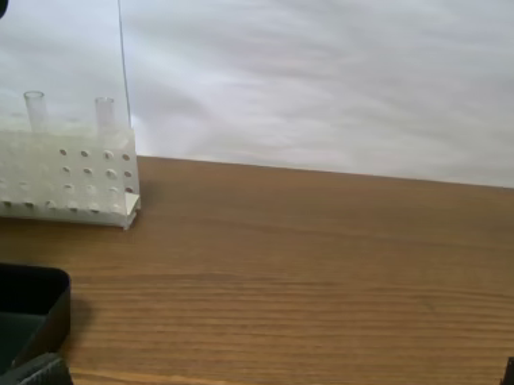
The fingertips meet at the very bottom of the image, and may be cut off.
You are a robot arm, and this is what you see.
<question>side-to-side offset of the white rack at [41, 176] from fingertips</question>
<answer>Left by 0.26 m</answer>
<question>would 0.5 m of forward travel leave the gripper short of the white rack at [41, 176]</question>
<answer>No</answer>
